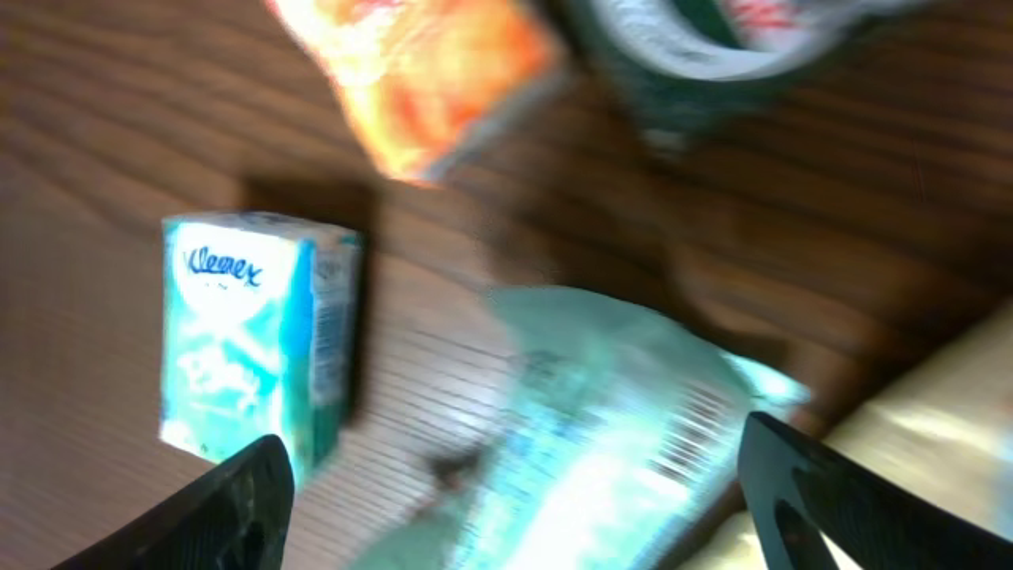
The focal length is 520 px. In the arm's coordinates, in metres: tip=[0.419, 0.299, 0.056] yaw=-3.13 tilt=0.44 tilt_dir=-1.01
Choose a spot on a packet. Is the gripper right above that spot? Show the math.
Packet: pixel (261, 268)
Going straight down, the gripper lands at: (523, 433)
Gap right in the picture ≈ -0.074 m
Gap up in the picture ≈ 0.036 m
Picture right, in the arm's axes = (cos(yaw), sin(yaw)) = (cos(-3.13), sin(-3.13)) = (-1.000, -0.012)
Picture up, in the arm's axes = (-sin(yaw), cos(yaw)) = (0.012, -1.000)
Move = gap right * picture right + gap up * picture up = -0.074 * (-1.000, -0.012) + 0.036 * (0.012, -1.000) = (0.074, -0.035) m
Target = tip + move = (0.419, 0.299) + (0.074, -0.035) = (0.493, 0.264) m
Distance to move = sqrt(0.074^2 + (-0.035)^2) = 0.082 m
Lined up (within 0.02 m)? 0.082 >= 0.02, so no
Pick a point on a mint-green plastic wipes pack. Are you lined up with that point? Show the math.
Mint-green plastic wipes pack: pixel (607, 464)
Going straight down, the gripper lands at: (523, 433)
Gap right in the picture ≈ 0.018 m
Gap up in the picture ≈ -0.008 m
Picture right, in the arm's axes = (cos(yaw), sin(yaw)) = (cos(-3.13), sin(-3.13)) = (-1.000, -0.012)
Picture up, in the arm's axes = (-sin(yaw), cos(yaw)) = (0.012, -1.000)
Move = gap right * picture right + gap up * picture up = 0.018 * (-1.000, -0.012) + (-0.008) * (0.012, -1.000) = (-0.018, 0.008) m
Target = tip + move = (0.419, 0.299) + (-0.018, 0.008) = (0.401, 0.307) m
Distance to move = sqrt((-0.018)^2 + 0.008^2) = 0.01970 m
Lined up (within 0.02 m)? 0.01970 < 0.02, so yes
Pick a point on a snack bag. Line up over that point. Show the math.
Snack bag: pixel (434, 64)
Going straight down, the gripper lands at: (523, 433)
Gap right in the picture ≈ -0.022 m
Gap up in the picture ≈ 0.084 m
Picture right, in the arm's axes = (cos(yaw), sin(yaw)) = (cos(-3.13), sin(-3.13)) = (-1.000, -0.012)
Picture up, in the arm's axes = (-sin(yaw), cos(yaw)) = (0.012, -1.000)
Move = gap right * picture right + gap up * picture up = -0.022 * (-1.000, -0.012) + 0.084 * (0.012, -1.000) = (0.023, -0.084) m
Target = tip + move = (0.419, 0.299) + (0.023, -0.084) = (0.442, 0.215) m
Distance to move = sqrt(0.023^2 + (-0.084)^2) = 0.087 m
Lined up before the move (within 0.02 m)? 0.087 >= 0.02, so no
